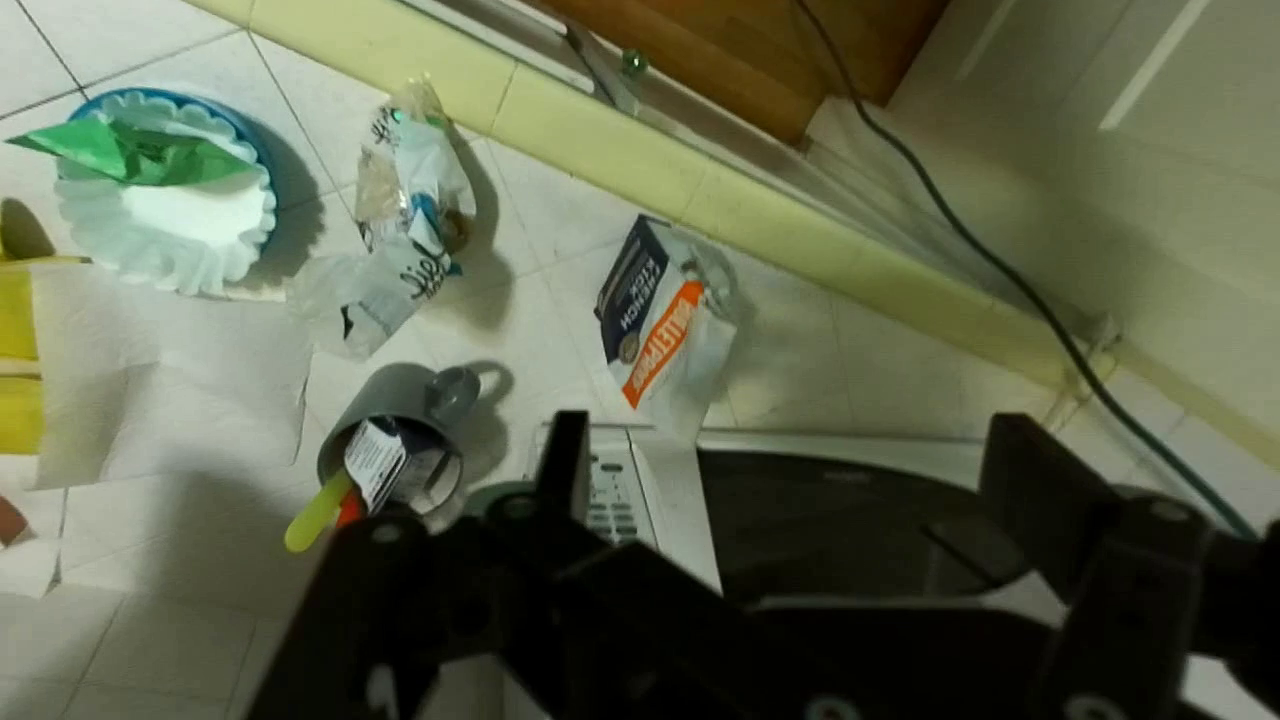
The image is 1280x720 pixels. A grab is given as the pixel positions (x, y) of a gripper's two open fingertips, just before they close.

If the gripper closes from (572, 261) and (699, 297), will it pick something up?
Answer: No

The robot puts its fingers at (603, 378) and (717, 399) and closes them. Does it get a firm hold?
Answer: Yes

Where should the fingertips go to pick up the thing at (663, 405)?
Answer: [[601, 371], [725, 382]]

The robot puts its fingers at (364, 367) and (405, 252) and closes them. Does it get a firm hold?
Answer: Yes

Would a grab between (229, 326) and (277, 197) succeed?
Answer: No

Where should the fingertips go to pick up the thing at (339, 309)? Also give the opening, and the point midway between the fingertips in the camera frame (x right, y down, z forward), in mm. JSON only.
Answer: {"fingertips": [[254, 281], [411, 353]], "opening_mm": 86, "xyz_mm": [-166, -24, 393]}

